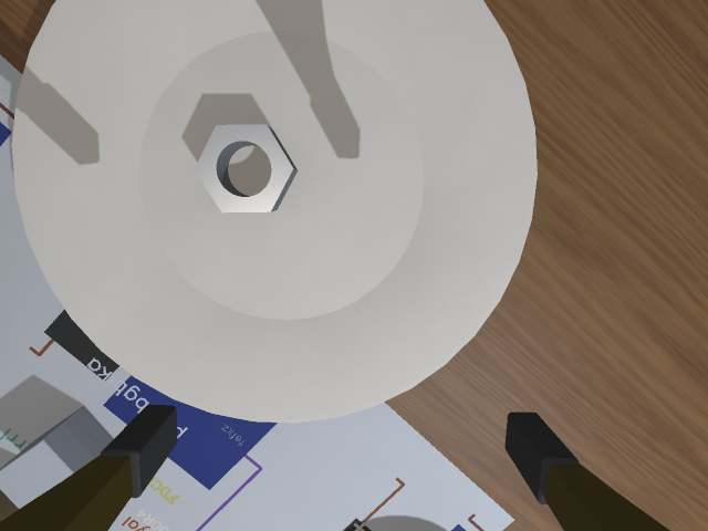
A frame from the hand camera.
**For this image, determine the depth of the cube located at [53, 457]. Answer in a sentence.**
The camera is 204 millimeters from the cube located at [53, 457].

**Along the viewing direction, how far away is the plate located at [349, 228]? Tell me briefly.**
Around 220 millimeters.

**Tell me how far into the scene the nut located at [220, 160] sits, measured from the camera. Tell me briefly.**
Roughly 198 millimeters.

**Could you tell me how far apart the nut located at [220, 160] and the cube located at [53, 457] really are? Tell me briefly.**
Somewhere around 161 millimeters.

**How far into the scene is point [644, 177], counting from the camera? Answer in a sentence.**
Point [644, 177] sits about 224 millimeters away.

